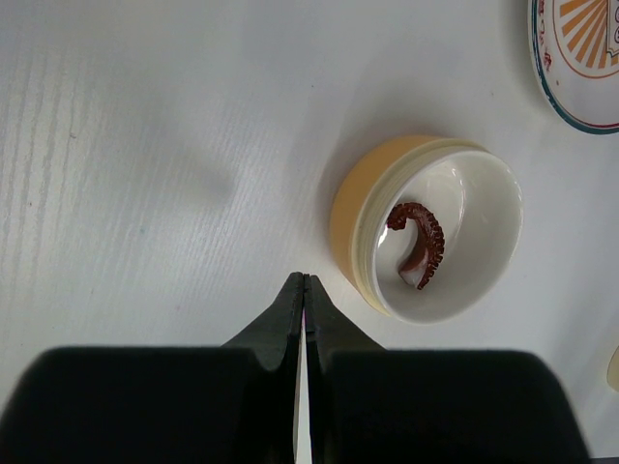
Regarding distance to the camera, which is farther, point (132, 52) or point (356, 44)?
point (356, 44)

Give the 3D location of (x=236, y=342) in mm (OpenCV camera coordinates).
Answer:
(-16, 23, 82)

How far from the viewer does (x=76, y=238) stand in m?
0.194

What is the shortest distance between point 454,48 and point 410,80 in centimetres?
3.6

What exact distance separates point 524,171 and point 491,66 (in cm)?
9.1

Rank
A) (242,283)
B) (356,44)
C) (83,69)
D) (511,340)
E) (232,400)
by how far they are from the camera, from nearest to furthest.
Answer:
1. (232,400)
2. (83,69)
3. (356,44)
4. (242,283)
5. (511,340)

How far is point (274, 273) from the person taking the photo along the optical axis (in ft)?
0.802

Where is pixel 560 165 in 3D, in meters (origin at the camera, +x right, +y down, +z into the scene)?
(0.207, -0.058, 0.309)

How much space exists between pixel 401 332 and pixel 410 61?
0.661 feet

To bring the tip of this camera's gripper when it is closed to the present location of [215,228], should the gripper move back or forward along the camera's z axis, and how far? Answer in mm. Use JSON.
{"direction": "forward", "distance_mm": 70}

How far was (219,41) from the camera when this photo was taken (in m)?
0.187

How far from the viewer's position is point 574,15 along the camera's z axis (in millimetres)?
257

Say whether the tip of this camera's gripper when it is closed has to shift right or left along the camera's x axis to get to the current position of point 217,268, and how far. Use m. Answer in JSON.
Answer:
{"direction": "left", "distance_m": 0.055}

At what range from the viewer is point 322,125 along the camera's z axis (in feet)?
0.728

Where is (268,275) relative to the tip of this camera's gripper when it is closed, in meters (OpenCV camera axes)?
(-0.026, 0.007, 0.094)

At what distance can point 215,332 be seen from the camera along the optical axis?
24.3 centimetres

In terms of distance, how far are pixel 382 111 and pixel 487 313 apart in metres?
0.216

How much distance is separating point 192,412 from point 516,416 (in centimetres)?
2.6

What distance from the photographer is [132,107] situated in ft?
0.602

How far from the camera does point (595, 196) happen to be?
13.37 inches

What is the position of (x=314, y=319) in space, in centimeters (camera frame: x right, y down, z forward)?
(0.1, 2.1, 9.6)

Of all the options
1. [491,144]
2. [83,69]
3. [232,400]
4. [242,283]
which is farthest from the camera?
[491,144]

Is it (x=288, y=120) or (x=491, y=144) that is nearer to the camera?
(x=288, y=120)

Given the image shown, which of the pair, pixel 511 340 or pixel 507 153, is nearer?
pixel 507 153

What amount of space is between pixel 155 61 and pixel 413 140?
0.470 feet

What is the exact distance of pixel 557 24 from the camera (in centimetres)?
25.3

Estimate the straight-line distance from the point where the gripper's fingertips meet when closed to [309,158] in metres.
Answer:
0.101
